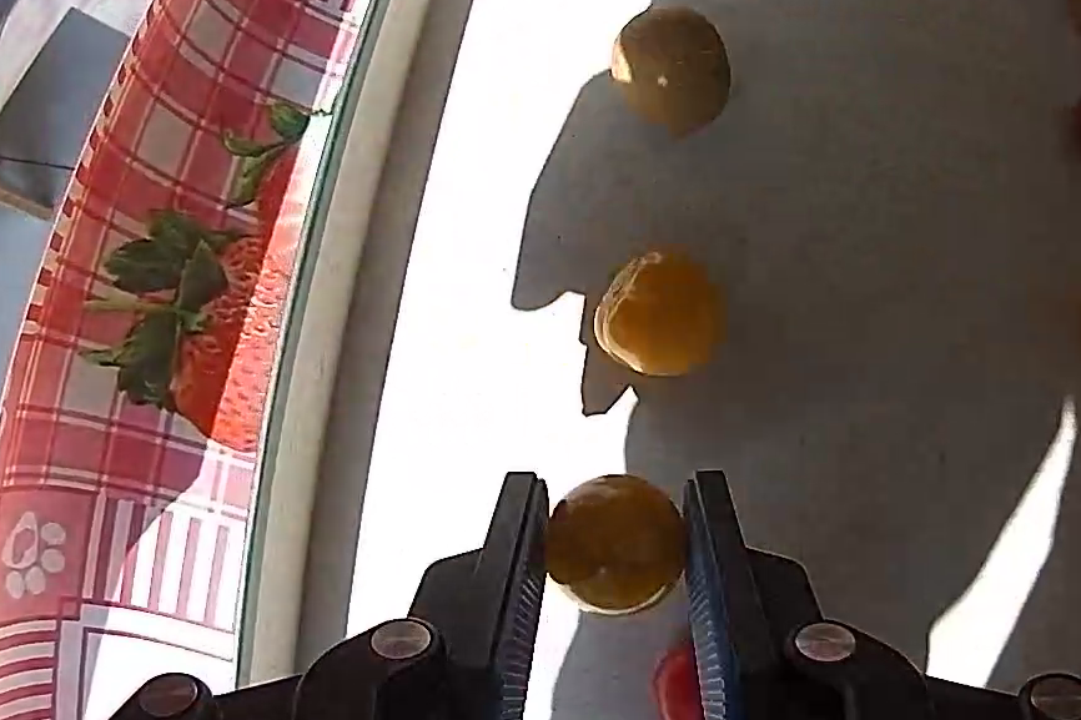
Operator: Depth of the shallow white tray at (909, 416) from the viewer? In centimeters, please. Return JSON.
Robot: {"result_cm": 16.5}
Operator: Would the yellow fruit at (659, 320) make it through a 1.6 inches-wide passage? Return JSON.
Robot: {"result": true}
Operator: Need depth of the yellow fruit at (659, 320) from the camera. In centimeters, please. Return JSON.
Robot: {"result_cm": 14.4}
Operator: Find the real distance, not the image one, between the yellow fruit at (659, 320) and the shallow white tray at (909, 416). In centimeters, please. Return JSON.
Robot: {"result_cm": 6.6}
